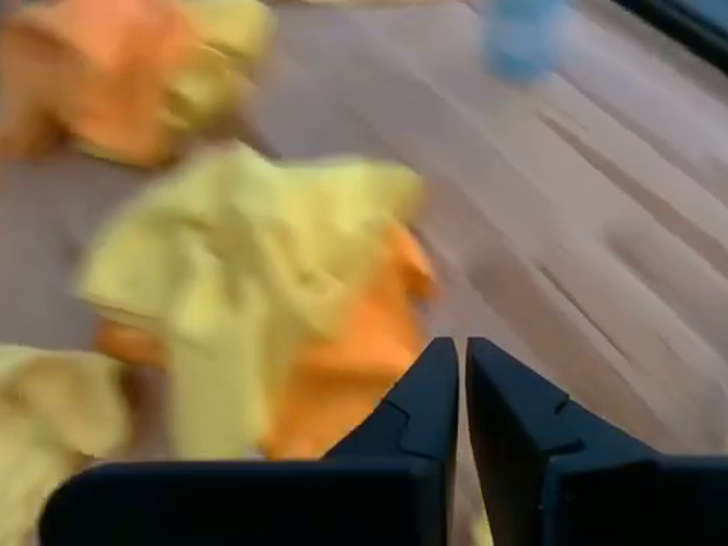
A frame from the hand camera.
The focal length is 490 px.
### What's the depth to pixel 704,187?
33.3 centimetres

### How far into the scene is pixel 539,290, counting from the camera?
32.8 centimetres

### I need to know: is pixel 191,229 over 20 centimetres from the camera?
Yes

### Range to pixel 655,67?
38.4 centimetres

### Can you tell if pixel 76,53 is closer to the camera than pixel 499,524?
No

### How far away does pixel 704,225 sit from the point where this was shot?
32.1 centimetres

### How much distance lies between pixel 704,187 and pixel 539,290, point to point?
14.8 centimetres

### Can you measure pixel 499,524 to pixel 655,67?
43.2 centimetres

